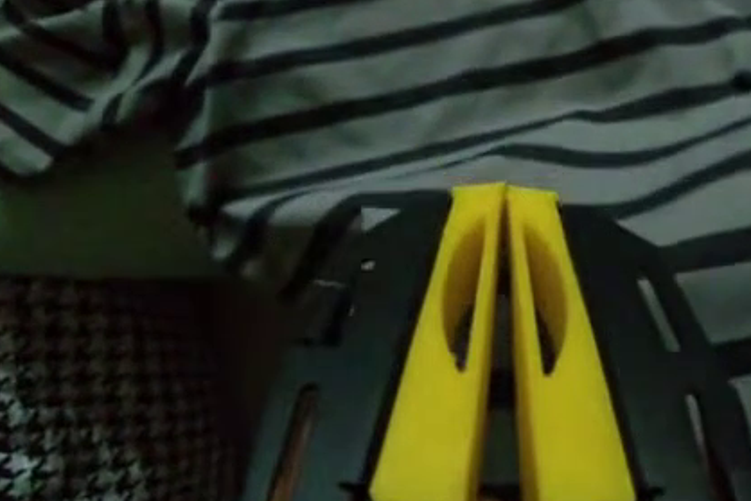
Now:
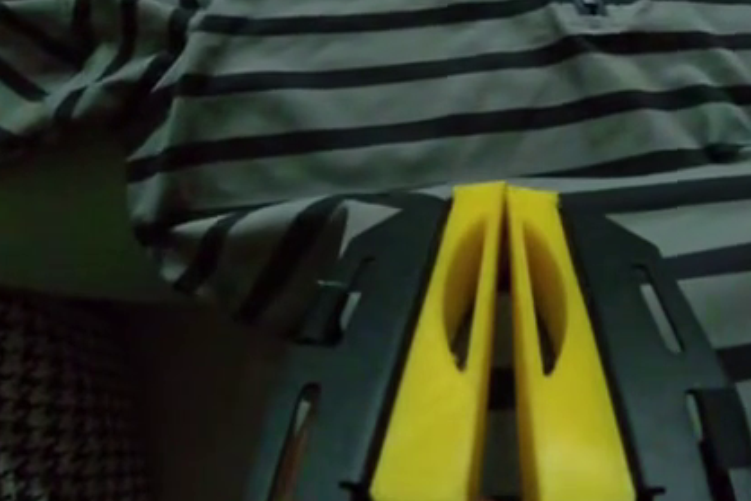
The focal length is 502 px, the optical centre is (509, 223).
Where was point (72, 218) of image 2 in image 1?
[132, 209]
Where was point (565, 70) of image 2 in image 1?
[578, 16]
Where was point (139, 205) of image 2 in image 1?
[189, 190]
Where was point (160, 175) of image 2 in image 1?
[204, 160]
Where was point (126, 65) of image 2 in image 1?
[158, 64]
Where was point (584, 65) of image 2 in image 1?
[597, 8]
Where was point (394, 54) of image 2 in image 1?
[409, 17]
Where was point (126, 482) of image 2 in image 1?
[214, 434]
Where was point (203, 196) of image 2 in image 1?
[246, 175]
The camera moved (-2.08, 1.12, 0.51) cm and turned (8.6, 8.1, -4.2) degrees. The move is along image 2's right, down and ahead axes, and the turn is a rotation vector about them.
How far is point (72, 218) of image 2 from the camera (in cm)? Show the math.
In image 1: (132, 209)
Lens distortion: too large to triangulate
Estimated depth ≈ 19.9 cm
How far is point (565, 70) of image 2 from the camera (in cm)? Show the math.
In image 1: (578, 16)
Lens distortion: too large to triangulate
Estimated depth ≈ 23.2 cm
